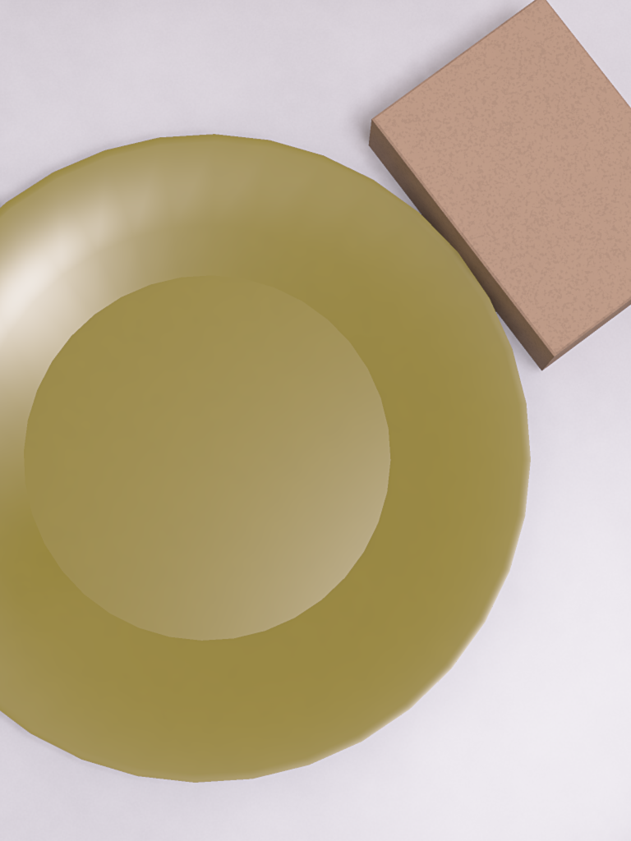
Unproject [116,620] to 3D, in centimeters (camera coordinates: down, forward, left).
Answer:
(7.4, 70.3, 7.4)

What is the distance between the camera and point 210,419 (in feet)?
2.34

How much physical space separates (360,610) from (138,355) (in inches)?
5.00

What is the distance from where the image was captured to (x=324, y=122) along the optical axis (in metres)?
0.73

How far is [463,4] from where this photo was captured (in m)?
0.73

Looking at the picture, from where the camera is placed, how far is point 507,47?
2.274ft

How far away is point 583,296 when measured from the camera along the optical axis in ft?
2.24

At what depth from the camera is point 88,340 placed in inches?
28.18

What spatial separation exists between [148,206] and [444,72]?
0.397ft

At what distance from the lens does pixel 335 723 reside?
68.7 centimetres

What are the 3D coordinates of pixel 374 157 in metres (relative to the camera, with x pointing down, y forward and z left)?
(-0.101, 0.728, -0.023)

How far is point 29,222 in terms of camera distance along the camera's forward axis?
2.323 ft

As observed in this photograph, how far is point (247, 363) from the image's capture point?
28.15 inches

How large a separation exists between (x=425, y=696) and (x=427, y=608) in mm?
35

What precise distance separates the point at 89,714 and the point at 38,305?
153mm

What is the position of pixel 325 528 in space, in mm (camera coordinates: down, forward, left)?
(40, 708, -4)

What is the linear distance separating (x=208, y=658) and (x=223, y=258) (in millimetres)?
150

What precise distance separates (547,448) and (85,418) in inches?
6.86
